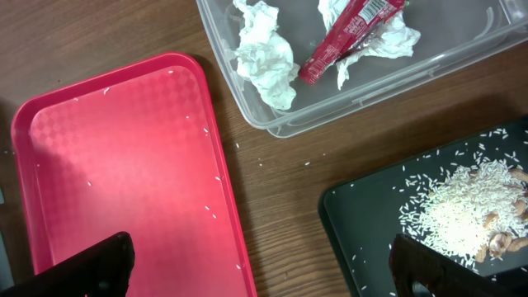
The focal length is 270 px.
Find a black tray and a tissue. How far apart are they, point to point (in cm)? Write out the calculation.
Black tray: at (360, 214), depth ≈ 31.4 cm
Tissue: at (266, 68), depth ≈ 29.4 cm
Offset in the image plane ≈ 19.8 cm
Depth offset = 31.4 - 29.4 = 2.0 cm
Total distance = √(offset in the image plane² + depth offset²) = √(19.8² + 2.0²) = 19.9 cm
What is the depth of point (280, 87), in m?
0.299
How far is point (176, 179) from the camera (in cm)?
35.2
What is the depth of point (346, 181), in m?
0.316
